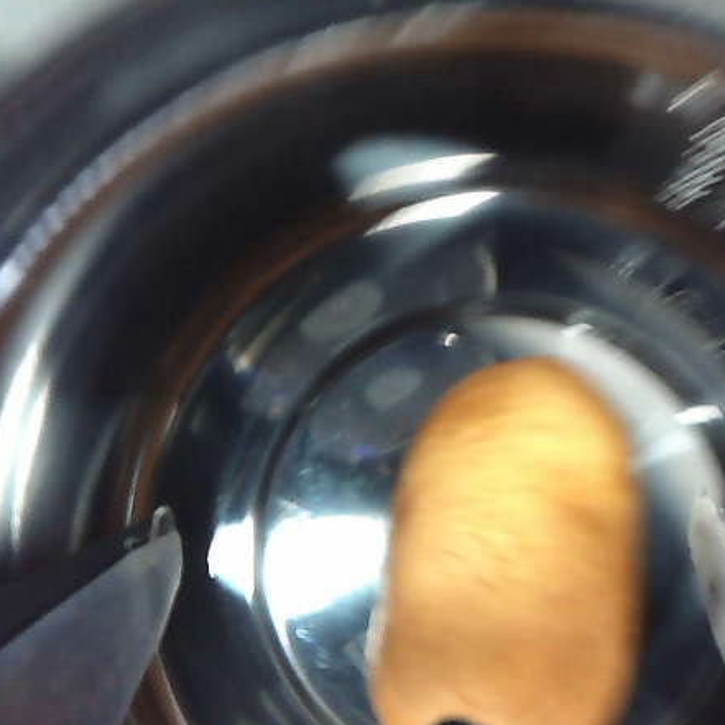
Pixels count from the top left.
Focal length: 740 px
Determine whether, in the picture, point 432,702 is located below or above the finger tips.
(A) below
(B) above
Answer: A
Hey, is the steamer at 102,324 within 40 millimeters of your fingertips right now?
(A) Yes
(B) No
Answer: B
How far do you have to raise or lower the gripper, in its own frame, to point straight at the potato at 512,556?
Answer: down: 10 millimeters
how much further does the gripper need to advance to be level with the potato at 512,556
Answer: 6 millimeters
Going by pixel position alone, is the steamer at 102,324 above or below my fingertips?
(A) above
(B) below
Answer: A
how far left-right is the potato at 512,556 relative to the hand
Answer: right: 14 millimeters
